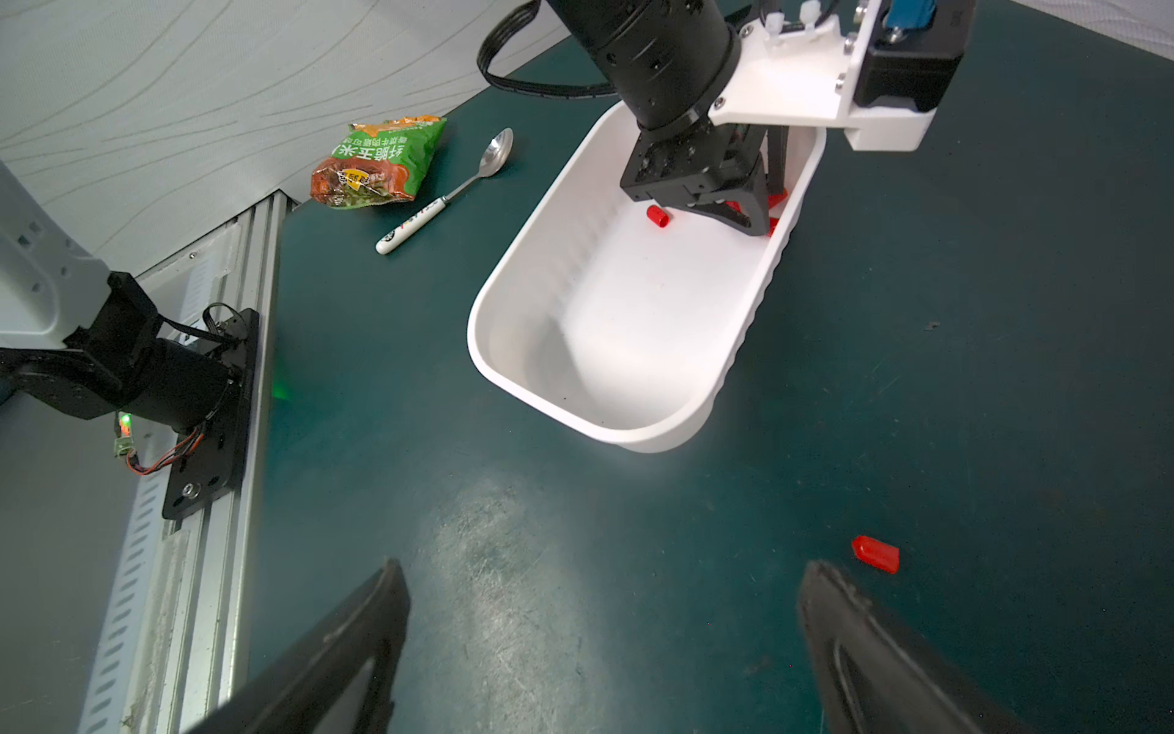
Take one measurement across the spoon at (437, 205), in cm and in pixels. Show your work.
True size ~ 18.0 cm
Edge pixels: (384, 254), (512, 139)
Size in pixels = sqrt((512 - 384)**2 + (254 - 139)**2) = 172 px
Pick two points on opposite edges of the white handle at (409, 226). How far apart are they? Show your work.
True size ~ 8.7 cm
Edge pixels: (377, 251), (444, 201)
Size in pixels = sqrt((444 - 377)**2 + (251 - 201)**2) = 84 px
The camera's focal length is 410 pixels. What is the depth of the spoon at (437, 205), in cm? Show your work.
Distance from the camera = focal length * true size / size in pixels = 410 * 18.0 / 172 = 42.9 cm
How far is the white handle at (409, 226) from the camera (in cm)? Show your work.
Distance from the camera = focal length * true size / size in pixels = 410 * 8.7 / 84 = 42.5 cm
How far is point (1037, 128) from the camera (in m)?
0.30
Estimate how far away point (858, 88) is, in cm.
18.1
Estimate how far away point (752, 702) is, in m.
0.20
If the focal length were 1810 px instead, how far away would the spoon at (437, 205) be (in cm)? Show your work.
Distance from the camera = focal length * true size / size in pixels = 1810 * 18.0 / 172 = 189.4 cm
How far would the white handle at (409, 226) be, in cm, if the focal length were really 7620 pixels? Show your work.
Distance from the camera = focal length * true size / size in pixels = 7620 * 8.7 / 84 = 789.2 cm
